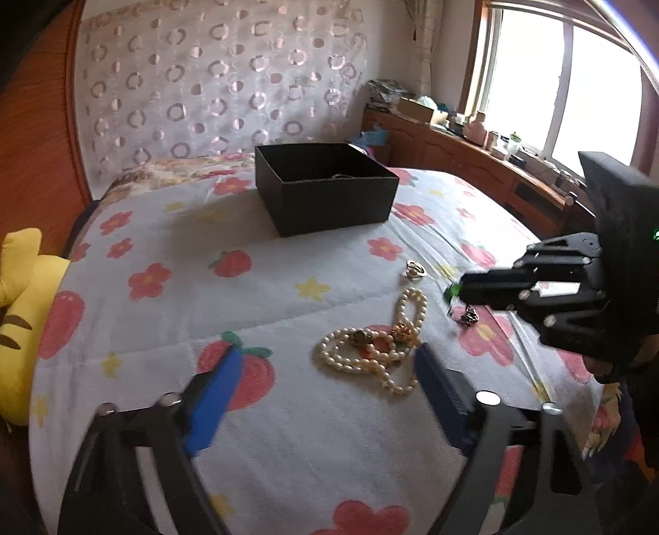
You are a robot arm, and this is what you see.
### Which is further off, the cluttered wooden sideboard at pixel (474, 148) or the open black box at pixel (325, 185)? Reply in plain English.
Probably the cluttered wooden sideboard.

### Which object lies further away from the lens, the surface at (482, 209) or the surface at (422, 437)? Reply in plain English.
The surface at (482, 209) lies farther out.

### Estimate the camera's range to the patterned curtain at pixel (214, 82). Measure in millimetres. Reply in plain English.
It's about 1290 mm away.

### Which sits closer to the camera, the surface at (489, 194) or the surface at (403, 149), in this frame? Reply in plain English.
The surface at (489, 194).

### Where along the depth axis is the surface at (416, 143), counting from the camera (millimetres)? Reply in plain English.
Close to 1570 mm.

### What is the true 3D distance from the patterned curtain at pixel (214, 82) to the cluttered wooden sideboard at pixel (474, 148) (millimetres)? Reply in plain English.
About 1825 mm apart.

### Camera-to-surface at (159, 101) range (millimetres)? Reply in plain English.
I'd say 1177 mm.

